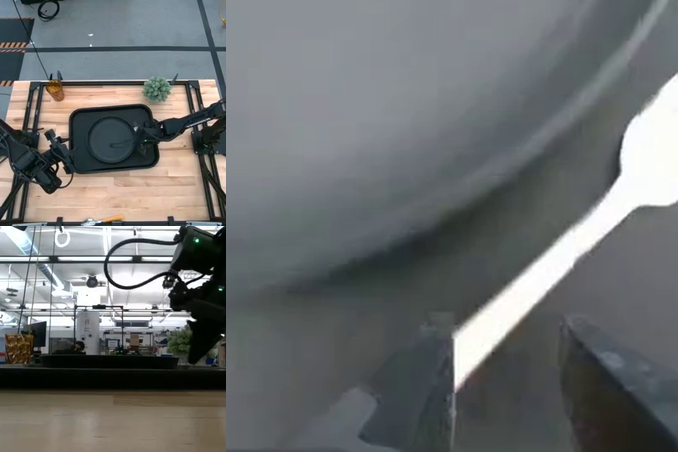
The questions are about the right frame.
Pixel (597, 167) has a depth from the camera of 6 inches.
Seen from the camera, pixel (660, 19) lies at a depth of 6 inches.
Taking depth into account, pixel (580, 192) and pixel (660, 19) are 2 inches apart.
